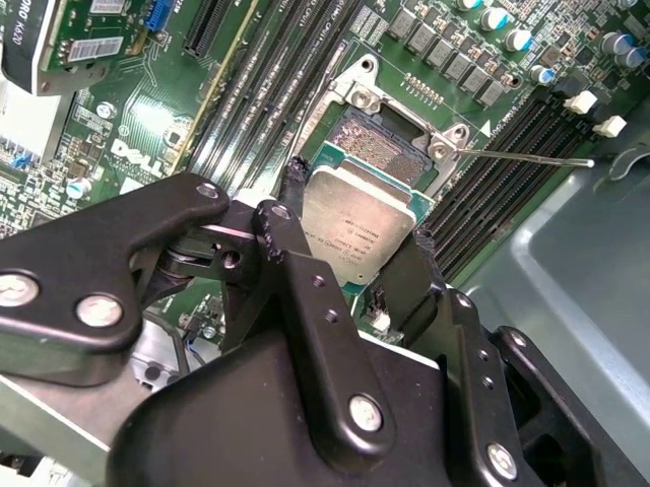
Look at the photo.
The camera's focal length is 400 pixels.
<question>the point at (566, 405) further from lens than the point at (643, 231)</question>
<answer>No</answer>
<question>Tell me which of the point at (257, 323) and the point at (63, 170) is more distant from the lens.</question>
<answer>The point at (63, 170)</answer>
<question>In this picture, how far from the camera is the point at (439, 15)?</question>
<answer>171 millimetres</answer>
<question>Checking: how far is the point at (257, 323) from the point at (63, 170)?</question>
<answer>168 millimetres</answer>
<question>For this image, determine the depth of the point at (541, 88).</question>
<answer>185 millimetres</answer>
